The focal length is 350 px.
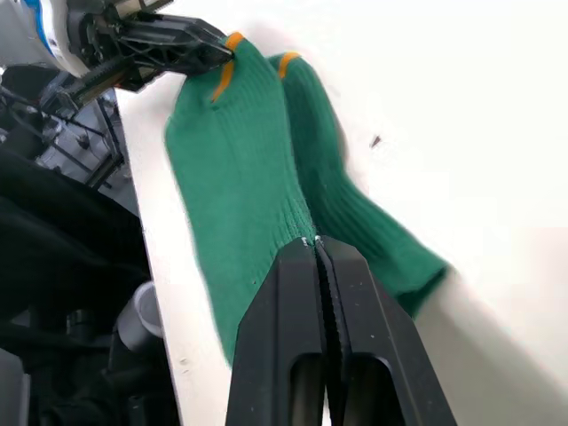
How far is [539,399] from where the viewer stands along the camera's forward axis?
0.350 feet

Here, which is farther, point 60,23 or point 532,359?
point 60,23

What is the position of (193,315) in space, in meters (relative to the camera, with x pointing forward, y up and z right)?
(0.200, -0.060, -0.052)

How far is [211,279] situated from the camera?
18.5 cm

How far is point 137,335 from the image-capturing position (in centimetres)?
37.1

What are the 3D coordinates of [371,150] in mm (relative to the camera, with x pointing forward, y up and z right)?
(175, 30, 44)

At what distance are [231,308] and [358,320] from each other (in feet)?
0.374

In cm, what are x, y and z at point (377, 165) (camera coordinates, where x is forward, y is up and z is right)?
(17.0, 2.2, 4.5)

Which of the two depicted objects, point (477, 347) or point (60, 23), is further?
point (60, 23)

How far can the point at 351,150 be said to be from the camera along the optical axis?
18.0 cm

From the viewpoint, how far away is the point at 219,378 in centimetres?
17.5

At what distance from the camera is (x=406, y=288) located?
0.408 ft

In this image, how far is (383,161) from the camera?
16.9cm

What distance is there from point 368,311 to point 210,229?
0.144 metres

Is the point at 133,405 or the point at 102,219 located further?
the point at 102,219

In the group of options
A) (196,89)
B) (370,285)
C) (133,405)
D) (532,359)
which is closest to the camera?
(370,285)

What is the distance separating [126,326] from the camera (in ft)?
1.243

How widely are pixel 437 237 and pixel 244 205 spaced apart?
93 mm

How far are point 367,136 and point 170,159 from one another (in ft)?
0.399

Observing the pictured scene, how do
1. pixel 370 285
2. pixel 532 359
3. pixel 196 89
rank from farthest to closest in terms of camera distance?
pixel 196 89 > pixel 532 359 > pixel 370 285

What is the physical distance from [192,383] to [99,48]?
201mm

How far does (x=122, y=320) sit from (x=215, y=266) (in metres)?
0.264

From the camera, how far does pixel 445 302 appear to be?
130 millimetres
